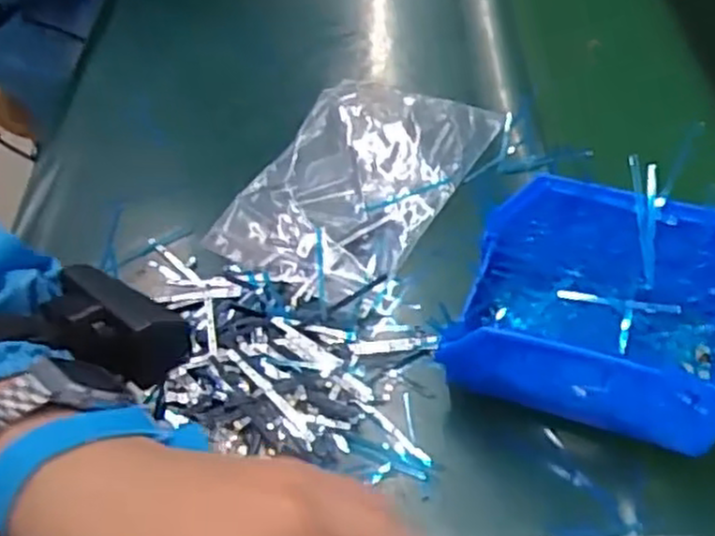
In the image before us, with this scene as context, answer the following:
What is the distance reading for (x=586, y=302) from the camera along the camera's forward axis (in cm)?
39.5

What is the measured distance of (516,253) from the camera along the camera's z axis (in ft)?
1.319

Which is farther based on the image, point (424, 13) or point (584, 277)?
point (424, 13)

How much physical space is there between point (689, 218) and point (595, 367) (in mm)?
99

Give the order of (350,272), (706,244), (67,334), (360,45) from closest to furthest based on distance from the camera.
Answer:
(67,334), (706,244), (350,272), (360,45)

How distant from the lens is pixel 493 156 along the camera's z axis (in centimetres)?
50.4

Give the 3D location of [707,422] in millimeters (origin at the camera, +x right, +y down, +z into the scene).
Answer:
(153, 68, 325)

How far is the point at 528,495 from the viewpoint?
0.351m

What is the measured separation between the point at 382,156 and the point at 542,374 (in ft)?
0.671

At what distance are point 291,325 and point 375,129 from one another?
154 millimetres

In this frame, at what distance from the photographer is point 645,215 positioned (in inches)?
14.59

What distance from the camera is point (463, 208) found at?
0.487 m

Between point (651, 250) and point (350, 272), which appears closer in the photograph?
point (651, 250)

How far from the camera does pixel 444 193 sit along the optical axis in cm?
46.5

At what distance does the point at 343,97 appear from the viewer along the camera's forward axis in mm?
522

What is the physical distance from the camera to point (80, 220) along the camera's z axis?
0.559 m

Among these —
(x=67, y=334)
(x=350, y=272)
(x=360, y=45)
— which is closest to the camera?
(x=67, y=334)

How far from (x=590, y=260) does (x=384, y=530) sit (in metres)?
0.217

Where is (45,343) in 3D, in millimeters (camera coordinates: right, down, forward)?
(-128, 31, 309)

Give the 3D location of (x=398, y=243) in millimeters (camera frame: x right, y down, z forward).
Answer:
(25, -15, 455)

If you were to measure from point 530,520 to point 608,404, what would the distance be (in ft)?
0.213

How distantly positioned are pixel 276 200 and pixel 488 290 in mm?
165

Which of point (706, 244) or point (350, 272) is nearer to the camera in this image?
point (706, 244)
